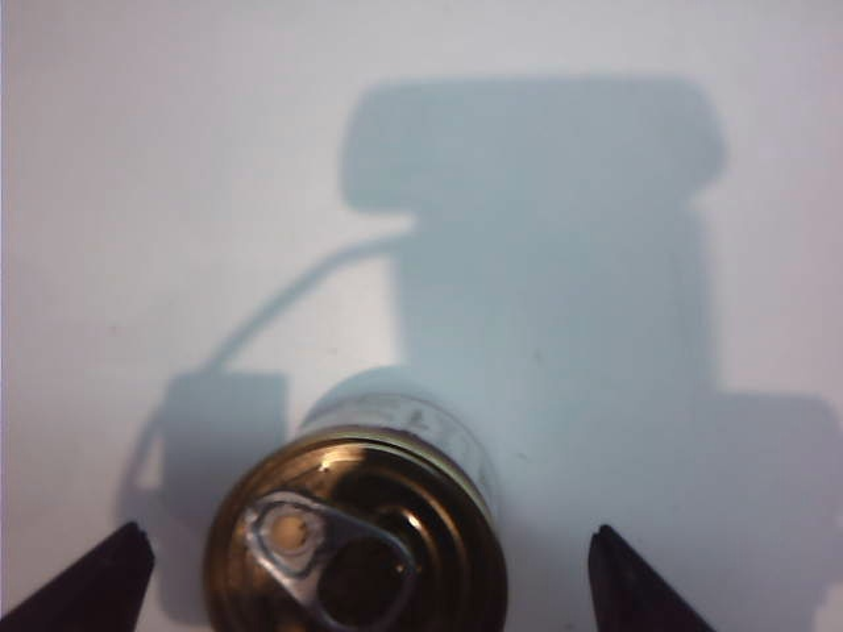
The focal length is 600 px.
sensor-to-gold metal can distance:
11 centimetres
